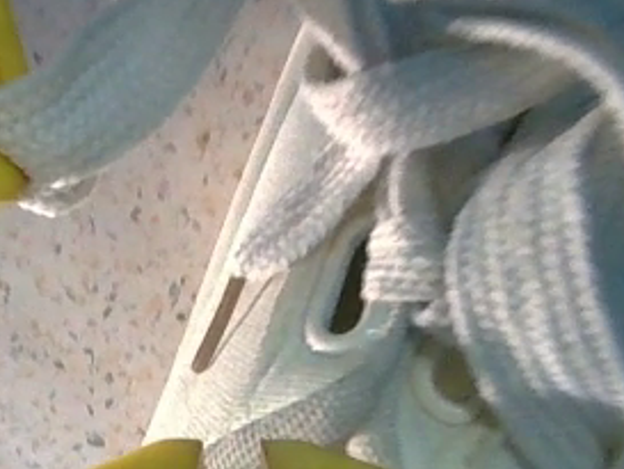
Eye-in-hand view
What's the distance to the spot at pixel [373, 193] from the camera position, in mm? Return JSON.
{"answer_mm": 135}
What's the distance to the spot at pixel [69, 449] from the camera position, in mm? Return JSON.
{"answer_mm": 221}
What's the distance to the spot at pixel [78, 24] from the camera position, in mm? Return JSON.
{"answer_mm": 224}
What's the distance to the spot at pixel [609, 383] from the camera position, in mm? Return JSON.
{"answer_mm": 115}
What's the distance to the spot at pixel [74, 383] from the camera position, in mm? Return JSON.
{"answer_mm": 222}
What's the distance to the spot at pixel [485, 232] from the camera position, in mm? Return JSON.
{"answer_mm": 116}
